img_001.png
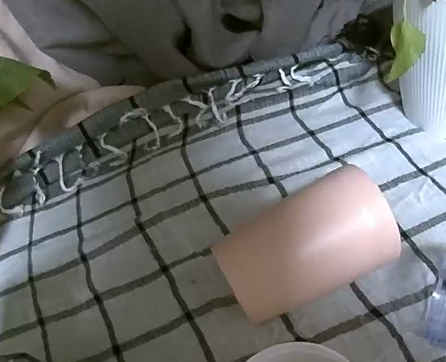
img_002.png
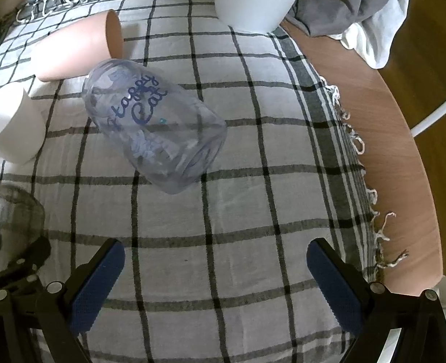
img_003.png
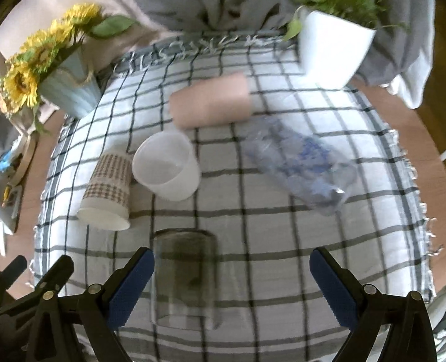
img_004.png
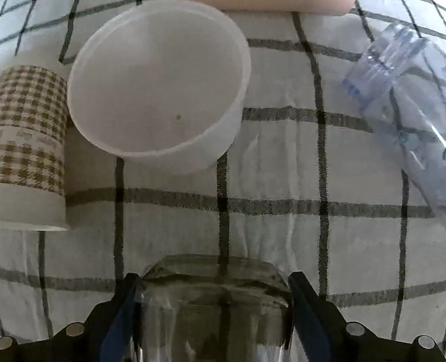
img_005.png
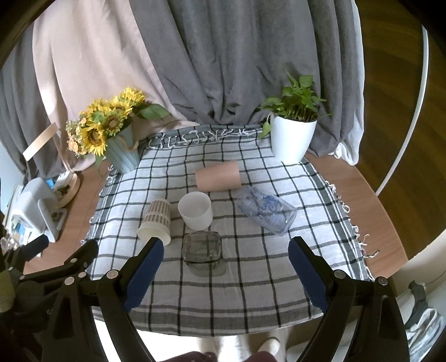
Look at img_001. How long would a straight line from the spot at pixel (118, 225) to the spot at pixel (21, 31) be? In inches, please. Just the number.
10.4
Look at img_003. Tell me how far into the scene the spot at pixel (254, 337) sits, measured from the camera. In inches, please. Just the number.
6.1
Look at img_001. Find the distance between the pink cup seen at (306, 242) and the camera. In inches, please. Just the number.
9.0
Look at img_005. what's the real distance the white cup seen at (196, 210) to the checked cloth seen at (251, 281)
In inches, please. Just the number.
6.9
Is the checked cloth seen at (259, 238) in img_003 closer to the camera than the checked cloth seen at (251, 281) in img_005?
yes
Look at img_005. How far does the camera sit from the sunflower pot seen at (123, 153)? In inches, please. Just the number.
18.3
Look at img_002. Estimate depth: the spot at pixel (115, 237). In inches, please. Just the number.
6.4
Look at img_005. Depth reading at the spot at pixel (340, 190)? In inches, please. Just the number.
16.8
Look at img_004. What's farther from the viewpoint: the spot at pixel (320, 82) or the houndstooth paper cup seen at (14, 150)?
spot at pixel (320, 82)
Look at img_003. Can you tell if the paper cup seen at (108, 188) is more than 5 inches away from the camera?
yes
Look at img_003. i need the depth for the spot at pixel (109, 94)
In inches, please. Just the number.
14.7
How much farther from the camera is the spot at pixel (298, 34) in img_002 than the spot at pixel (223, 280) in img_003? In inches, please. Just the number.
4.7
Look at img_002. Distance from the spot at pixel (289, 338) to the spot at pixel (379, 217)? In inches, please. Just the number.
6.5
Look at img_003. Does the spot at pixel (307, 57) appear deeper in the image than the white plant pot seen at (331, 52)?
yes
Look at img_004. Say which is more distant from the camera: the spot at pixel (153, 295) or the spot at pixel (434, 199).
spot at pixel (434, 199)
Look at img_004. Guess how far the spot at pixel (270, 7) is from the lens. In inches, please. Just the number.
5.5
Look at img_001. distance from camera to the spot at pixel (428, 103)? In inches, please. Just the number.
13.9
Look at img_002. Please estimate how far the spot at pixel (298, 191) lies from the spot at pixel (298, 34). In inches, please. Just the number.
11.3
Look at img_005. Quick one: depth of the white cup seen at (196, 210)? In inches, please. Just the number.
13.1
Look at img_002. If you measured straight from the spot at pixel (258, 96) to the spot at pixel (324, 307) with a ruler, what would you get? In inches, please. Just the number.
8.8
